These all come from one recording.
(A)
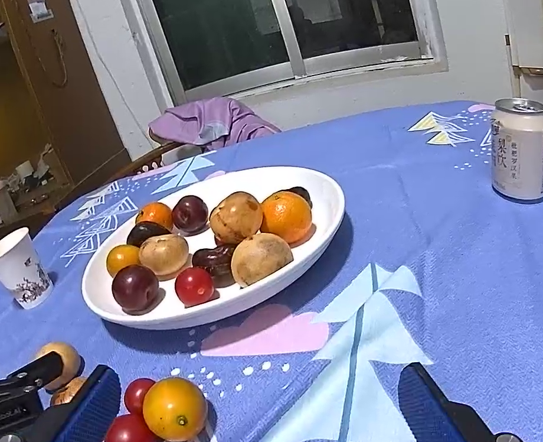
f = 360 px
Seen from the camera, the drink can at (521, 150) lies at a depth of 272 millimeters.
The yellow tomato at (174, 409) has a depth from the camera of 166 millimeters.
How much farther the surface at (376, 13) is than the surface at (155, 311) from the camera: 995 millimeters.
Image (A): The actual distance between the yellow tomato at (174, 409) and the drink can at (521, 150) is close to 342 millimeters.
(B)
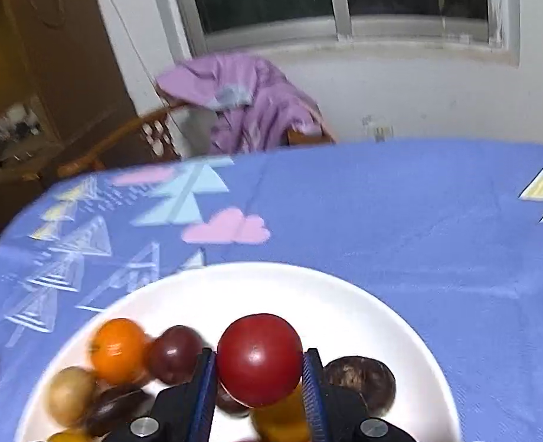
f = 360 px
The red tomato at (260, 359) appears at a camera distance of 112 millimeters.
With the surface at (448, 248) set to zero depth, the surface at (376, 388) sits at -109 millimeters.
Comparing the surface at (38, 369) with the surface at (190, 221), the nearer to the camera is the surface at (38, 369).
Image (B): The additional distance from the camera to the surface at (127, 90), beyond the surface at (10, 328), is 972 millimeters.
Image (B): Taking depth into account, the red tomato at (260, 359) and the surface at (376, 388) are 90 millimeters apart.
